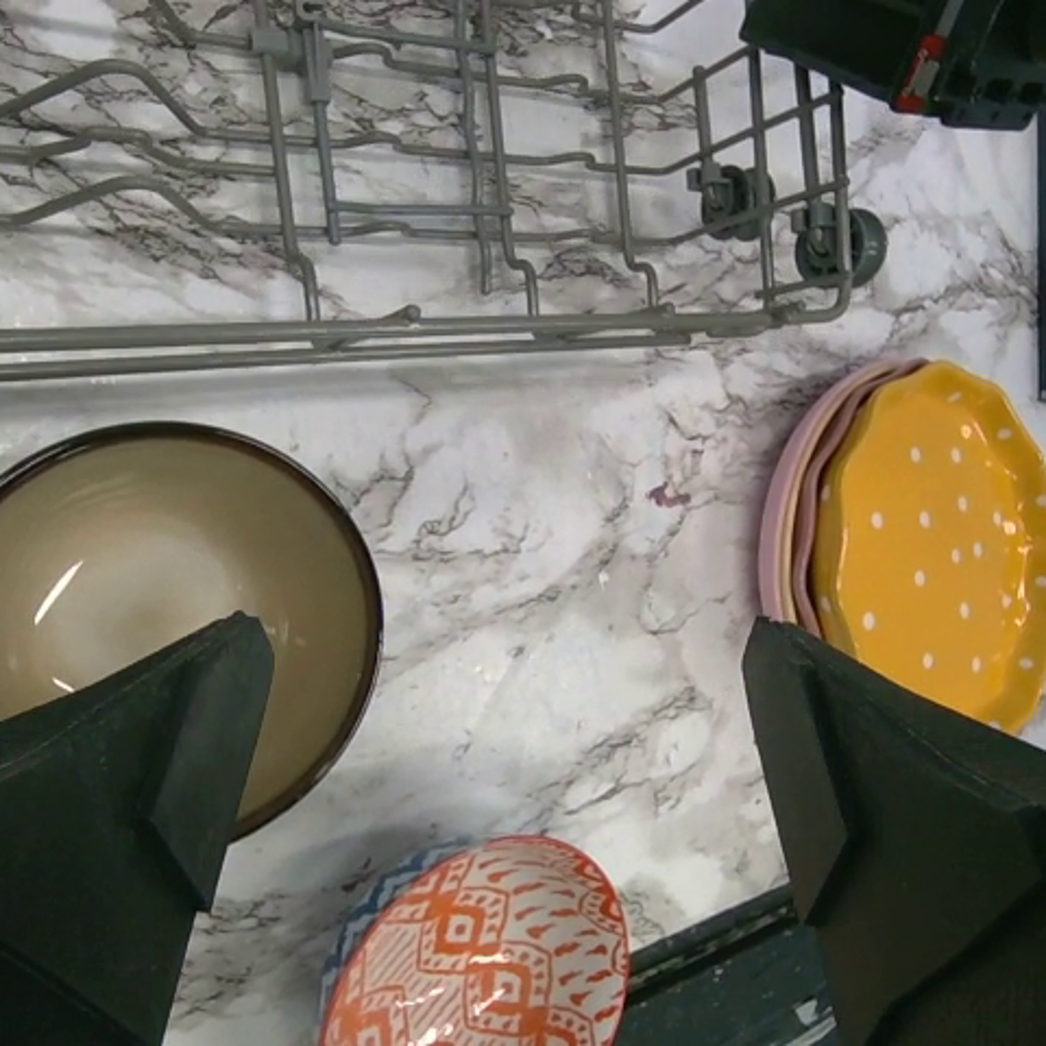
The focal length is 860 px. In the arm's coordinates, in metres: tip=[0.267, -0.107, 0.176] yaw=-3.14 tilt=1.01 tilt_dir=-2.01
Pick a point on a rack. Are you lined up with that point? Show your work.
Rack: pixel (615, 129)
Spot straight below the gripper: (277, 594)
Gap right in the picture ≈ 0.149 m
Gap up in the picture ≈ 0.188 m
Picture right, in the arm's axes = (cos(yaw), sin(yaw)) = (cos(-3.14), sin(-3.14)) = (-1.000, -0.002)
Picture up, in the arm's axes = (-sin(yaw), cos(yaw)) = (0.002, -1.000)
Move = gap right × picture right + gap up × picture up = 0.149 × (-1.000, -0.002) + 0.188 × (0.002, -1.000) = (-0.149, -0.188) m
New position = tip + move = (0.267, -0.107) + (-0.149, -0.188) = (0.118, -0.295) m
Distance to move = √((-0.149)² + (-0.188)²) = 0.240 m
Lined up (within 0.02 m)? 0.240 ≥ 0.02, so no
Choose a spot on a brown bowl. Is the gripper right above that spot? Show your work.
Brown bowl: pixel (123, 539)
Spot straight below the gripper: (277, 594)
Gap right in the picture ≈ -0.038 m
Gap up in the picture ≈ 0.016 m
Picture right, in the arm's axes = (cos(yaw), sin(yaw)) = (cos(-3.14), sin(-3.14)) = (-1.000, -0.002)
Picture up, in the arm's axes = (-sin(yaw), cos(yaw)) = (0.002, -1.000)
Move = gap right × picture right + gap up × picture up = -0.038 × (-1.000, -0.002) + 0.016 × (0.002, -1.000) = (0.038, -0.016) m
New position = tip + move = (0.267, -0.107) + (0.038, -0.016) = (0.305, -0.123) m
Distance to move = √(0.038² + (-0.016)²) = 0.041 m
Lined up (within 0.02 m)? 0.041 ≥ 0.02, so no
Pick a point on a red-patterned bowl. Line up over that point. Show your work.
Red-patterned bowl: pixel (504, 949)
Spot straight below the gripper: (277, 594)
Gap right in the picture ≈ 0.097 m
Gap up in the picture ≈ -0.144 m
Picture right, in the arm's axes = (cos(yaw), sin(yaw)) = (cos(-3.14), sin(-3.14)) = (-1.000, -0.002)
Picture up, in the arm's axes = (-sin(yaw), cos(yaw)) = (0.002, -1.000)
Move = gap right × picture right + gap up × picture up = 0.097 × (-1.000, -0.002) + (-0.144) × (0.002, -1.000) = (-0.097, 0.144) m
New position = tip + move = (0.267, -0.107) + (-0.097, 0.144) = (0.170, 0.037) m
Distance to move = √((-0.097)² + 0.144²) = 0.174 m
Lined up to begin with (within 0.02 m)? 0.174 ≥ 0.02, so no
